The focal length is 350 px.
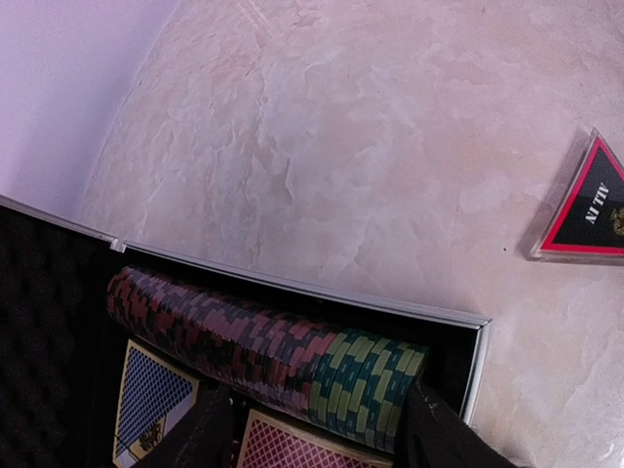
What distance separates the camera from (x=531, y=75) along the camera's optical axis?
140mm

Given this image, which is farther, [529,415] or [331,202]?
[331,202]

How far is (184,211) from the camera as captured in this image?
22.5 centimetres

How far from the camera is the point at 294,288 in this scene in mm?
131

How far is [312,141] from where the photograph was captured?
0.191 meters

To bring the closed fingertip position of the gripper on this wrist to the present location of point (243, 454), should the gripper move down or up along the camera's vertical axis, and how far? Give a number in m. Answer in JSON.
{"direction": "down", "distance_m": 0.046}

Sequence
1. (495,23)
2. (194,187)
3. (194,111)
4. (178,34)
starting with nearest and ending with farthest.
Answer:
(495,23)
(194,187)
(194,111)
(178,34)

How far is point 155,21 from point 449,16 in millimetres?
383

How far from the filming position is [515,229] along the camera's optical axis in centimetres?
12.9

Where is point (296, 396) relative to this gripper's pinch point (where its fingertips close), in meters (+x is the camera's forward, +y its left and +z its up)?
(0.013, 0.007, -0.004)

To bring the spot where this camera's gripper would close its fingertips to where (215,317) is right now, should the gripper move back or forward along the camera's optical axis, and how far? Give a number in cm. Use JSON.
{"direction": "forward", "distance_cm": 3.9}

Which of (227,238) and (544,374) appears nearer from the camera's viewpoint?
(544,374)

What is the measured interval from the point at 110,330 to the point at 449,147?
212 mm

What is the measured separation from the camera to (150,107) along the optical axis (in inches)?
11.77

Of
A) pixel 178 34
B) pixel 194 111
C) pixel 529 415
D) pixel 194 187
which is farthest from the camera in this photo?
pixel 178 34

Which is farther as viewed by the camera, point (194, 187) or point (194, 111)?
point (194, 111)

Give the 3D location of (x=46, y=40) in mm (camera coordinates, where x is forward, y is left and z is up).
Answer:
(244, 281, 204)

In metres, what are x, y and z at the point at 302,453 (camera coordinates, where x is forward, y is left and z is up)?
(0.117, 0.004, -0.086)

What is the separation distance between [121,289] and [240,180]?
9.6cm

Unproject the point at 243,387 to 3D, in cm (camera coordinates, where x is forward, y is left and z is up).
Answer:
(12.1, 2.7, -5.8)

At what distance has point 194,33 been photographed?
0.311 m

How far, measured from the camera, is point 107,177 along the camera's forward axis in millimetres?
300

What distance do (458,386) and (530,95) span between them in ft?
0.460

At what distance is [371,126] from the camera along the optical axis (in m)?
0.176

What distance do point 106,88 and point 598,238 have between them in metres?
0.456

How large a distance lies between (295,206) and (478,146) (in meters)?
0.098

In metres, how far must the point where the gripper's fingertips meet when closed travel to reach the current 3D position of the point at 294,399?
0.016
